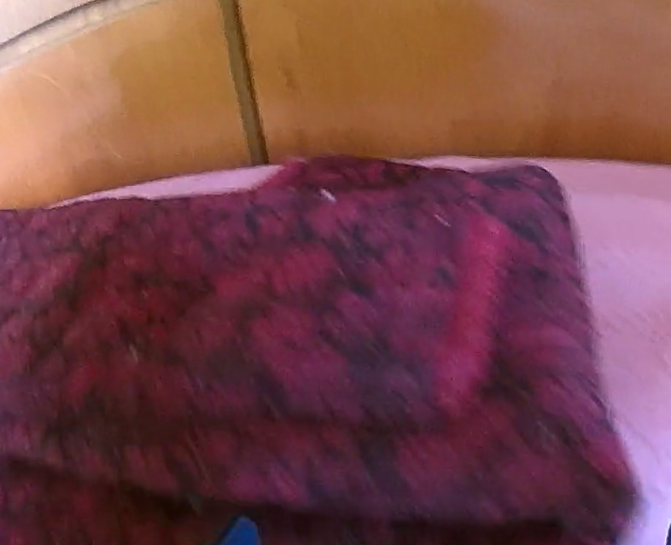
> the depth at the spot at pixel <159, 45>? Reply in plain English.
35.8 cm or so.
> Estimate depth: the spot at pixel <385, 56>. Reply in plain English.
Looks like 35.2 cm.
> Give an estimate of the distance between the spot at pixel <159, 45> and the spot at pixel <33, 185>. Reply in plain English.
My estimate is 20.7 cm.
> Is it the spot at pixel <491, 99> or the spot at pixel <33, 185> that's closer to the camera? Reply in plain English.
Looks like the spot at pixel <491, 99>.
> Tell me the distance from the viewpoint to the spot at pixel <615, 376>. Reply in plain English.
Its depth is about 19.2 cm.
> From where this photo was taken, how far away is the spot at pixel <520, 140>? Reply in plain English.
The depth is 37.5 cm.
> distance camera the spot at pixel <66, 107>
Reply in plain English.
Approximately 39.5 cm.
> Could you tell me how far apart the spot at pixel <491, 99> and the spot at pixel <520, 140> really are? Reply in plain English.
About 4.1 cm apart.
